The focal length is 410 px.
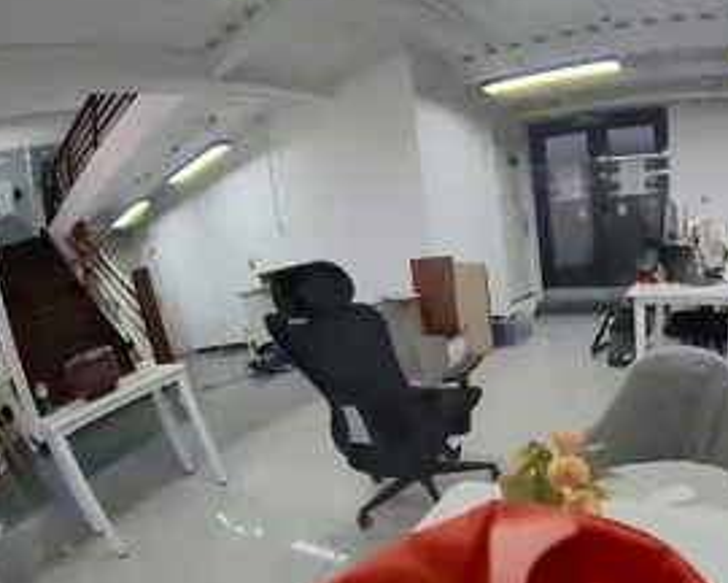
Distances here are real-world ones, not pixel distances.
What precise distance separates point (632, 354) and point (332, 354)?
248.7 cm

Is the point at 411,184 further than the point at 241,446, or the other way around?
the point at 411,184

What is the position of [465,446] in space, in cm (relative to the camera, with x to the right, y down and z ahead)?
(52.2, 85.4, 214.5)

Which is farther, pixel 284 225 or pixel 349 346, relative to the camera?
pixel 284 225

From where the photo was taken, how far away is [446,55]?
391.6cm

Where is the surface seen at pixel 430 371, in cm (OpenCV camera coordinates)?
(52.2, 64.5, 339.8)

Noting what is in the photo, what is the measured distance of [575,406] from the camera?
7.433ft

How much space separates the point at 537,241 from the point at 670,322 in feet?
10.623

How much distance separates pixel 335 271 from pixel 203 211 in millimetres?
4878

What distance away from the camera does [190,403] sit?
2.511 metres

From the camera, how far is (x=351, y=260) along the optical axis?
430.4cm

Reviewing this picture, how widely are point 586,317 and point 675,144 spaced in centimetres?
245.6

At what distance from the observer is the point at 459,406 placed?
1.593m

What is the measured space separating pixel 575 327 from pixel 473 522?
4651 millimetres

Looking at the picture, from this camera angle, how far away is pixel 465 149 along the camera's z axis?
4207 mm

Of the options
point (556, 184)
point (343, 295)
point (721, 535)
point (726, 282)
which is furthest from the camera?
point (556, 184)

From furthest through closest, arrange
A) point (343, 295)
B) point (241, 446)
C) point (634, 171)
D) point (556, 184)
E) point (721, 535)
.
point (556, 184) > point (634, 171) > point (241, 446) > point (343, 295) > point (721, 535)

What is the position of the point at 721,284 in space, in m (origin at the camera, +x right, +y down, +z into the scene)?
(1.871, -0.177, 1.691)

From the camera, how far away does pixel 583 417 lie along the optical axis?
2077mm

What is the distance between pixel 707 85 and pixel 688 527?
205.79 inches

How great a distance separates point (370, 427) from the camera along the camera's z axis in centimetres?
146.8

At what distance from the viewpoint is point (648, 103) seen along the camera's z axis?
163.67 inches

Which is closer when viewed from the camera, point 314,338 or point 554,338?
point 314,338
